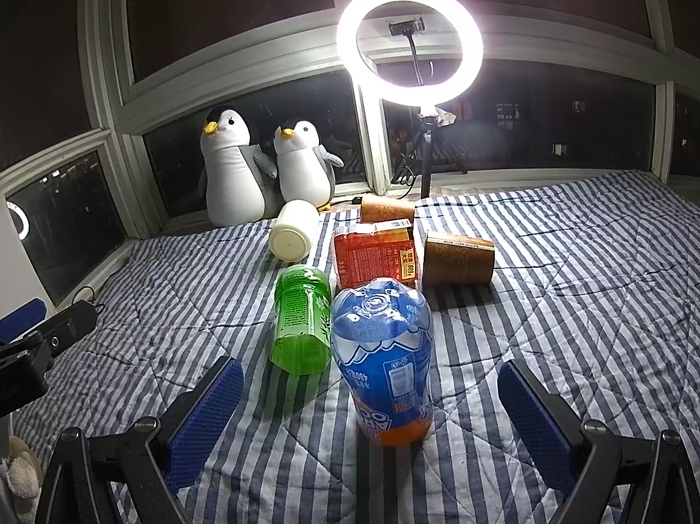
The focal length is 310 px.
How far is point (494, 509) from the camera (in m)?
0.165
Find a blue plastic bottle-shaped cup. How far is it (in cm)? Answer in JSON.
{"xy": [382, 364], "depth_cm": 17.3}
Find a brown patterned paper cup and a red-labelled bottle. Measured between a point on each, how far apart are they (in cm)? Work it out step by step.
Brown patterned paper cup: pixel (457, 257), depth ≈ 36.0 cm
Red-labelled bottle: pixel (373, 257), depth ≈ 36.8 cm
Difference in the image plane ≈ 9.9 cm
Depth difference = 36.8 - 36.0 = 0.8 cm
Straight-line distance = √(difference in the image plane² + depth difference²) = √(9.9² + 0.8²) = 9.9 cm
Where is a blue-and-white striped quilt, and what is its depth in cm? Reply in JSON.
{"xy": [597, 324], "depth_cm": 28.8}
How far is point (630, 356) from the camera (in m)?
0.238
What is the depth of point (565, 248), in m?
0.420
